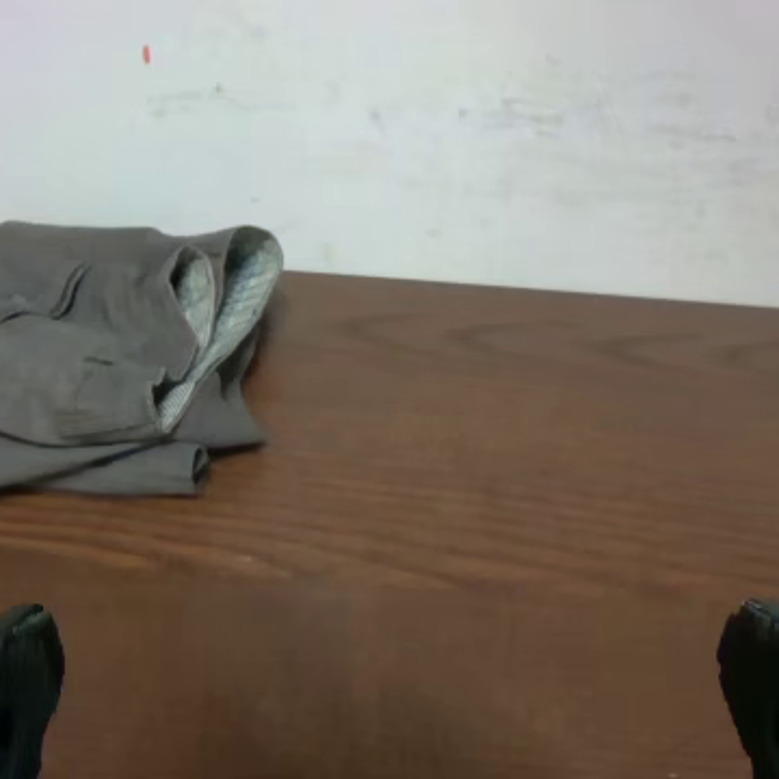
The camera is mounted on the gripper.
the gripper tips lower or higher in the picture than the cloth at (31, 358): lower
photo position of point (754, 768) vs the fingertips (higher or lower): lower
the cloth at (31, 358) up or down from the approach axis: down
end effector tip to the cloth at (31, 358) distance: 0.326 m
